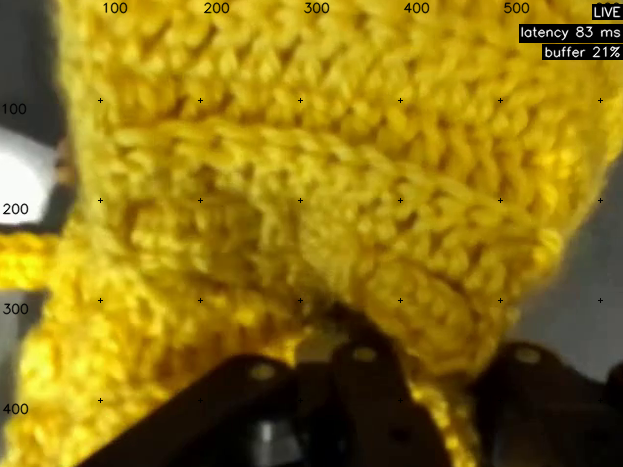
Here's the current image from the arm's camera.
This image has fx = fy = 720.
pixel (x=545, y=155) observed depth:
129 mm.
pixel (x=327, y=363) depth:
130 mm.
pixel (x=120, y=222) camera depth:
127 mm.
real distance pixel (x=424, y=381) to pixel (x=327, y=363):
17 mm.
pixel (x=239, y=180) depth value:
123 mm.
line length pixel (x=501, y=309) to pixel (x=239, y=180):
53 mm.
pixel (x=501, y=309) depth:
132 mm.
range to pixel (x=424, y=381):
128 mm.
